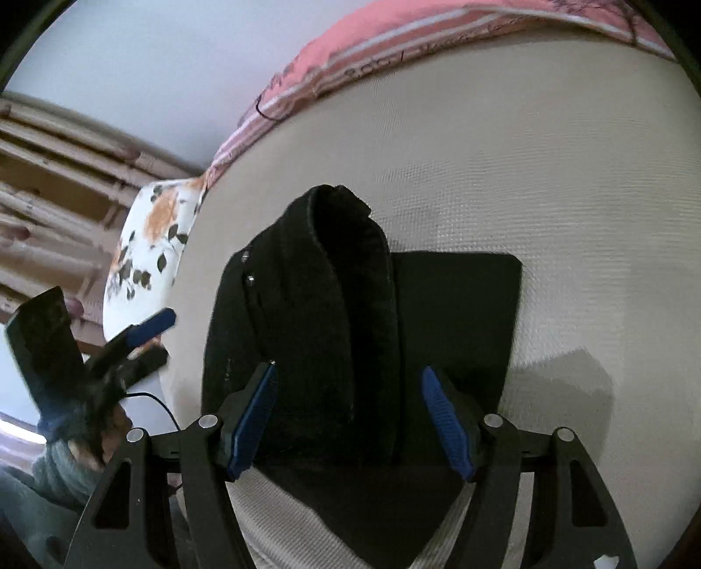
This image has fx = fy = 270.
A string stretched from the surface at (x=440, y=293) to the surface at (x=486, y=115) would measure 15.5 cm.
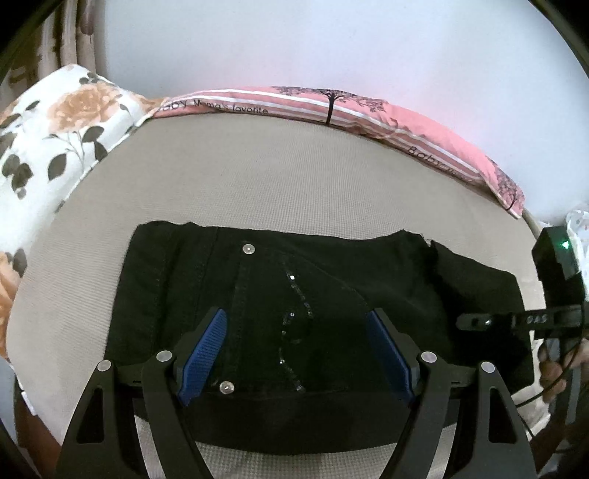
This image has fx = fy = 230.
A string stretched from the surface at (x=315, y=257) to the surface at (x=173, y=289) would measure 13.3 cm.
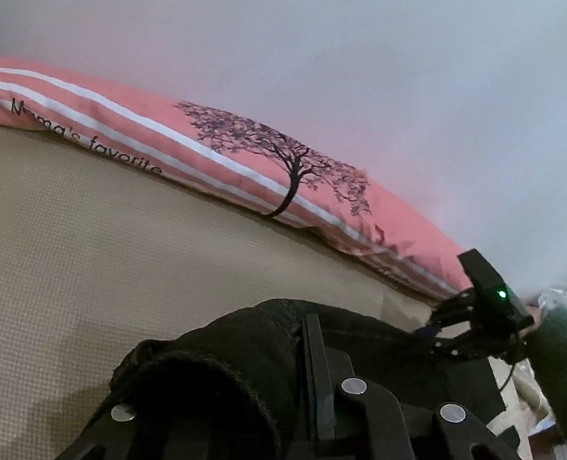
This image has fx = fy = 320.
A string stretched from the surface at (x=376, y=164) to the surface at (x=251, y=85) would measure 25.2 cm.
